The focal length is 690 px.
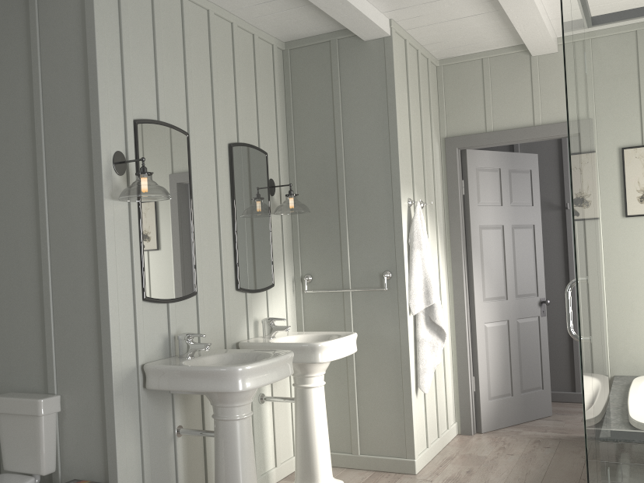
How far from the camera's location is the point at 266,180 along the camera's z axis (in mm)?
4231

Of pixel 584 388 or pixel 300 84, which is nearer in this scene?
pixel 584 388

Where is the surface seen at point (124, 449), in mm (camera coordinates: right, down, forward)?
(-864, 908, 2943)

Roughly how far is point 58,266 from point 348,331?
193cm

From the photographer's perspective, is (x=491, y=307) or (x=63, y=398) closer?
(x=63, y=398)

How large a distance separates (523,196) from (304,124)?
1996 mm

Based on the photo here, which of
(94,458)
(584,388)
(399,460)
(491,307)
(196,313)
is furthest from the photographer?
(491,307)

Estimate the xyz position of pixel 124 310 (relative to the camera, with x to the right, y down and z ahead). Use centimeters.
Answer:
(-88, 31, 302)

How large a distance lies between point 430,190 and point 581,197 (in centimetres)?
281

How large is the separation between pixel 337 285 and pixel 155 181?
5.14 ft

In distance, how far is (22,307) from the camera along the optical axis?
316 centimetres

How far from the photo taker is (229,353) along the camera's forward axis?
3398 mm

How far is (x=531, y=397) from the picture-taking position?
5.40 meters

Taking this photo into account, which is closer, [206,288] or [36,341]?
[36,341]

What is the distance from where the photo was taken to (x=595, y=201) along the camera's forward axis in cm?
204

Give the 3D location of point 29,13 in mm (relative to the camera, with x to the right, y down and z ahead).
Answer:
(-1337, -1043, 3129)

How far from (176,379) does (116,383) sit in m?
0.26

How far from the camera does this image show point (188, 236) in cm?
346

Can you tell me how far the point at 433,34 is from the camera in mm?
4599

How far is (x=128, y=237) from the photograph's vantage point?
308 cm

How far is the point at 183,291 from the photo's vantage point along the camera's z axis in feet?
11.1

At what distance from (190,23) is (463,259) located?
2614 mm

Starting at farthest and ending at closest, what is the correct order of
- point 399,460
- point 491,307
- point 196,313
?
point 491,307, point 399,460, point 196,313
